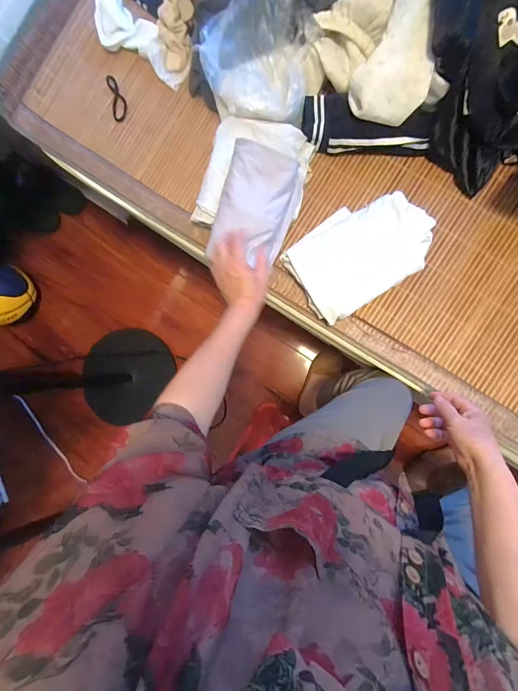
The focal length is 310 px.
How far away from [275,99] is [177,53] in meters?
0.270

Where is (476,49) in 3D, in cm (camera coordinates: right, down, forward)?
(32.4, -44.1, 46.8)

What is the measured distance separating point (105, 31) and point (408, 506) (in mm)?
1019

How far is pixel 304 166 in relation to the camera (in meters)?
0.591

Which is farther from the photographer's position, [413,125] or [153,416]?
[413,125]

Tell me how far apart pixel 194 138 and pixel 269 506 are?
70.3 cm

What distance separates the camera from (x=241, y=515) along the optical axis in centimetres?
22.9

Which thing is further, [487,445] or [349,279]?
[349,279]

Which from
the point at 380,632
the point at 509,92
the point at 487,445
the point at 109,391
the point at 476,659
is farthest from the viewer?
the point at 109,391

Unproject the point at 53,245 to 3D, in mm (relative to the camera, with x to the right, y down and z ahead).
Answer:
(-770, -375, 1176)

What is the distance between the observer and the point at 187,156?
2.150ft

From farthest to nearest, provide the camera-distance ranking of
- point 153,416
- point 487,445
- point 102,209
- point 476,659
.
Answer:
1. point 102,209
2. point 487,445
3. point 153,416
4. point 476,659

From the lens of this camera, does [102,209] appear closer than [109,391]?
No

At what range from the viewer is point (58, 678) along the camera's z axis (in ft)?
0.420

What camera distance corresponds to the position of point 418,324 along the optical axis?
1.906 ft

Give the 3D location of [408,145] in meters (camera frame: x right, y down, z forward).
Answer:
(0.278, -0.371, 0.583)

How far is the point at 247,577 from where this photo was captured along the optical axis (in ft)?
0.677

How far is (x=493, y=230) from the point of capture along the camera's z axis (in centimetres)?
57.6

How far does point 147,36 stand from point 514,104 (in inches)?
27.26

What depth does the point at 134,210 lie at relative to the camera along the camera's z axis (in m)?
0.666

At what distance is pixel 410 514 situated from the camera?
39.6 centimetres

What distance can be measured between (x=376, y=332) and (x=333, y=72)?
0.481 m

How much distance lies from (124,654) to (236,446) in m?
0.838
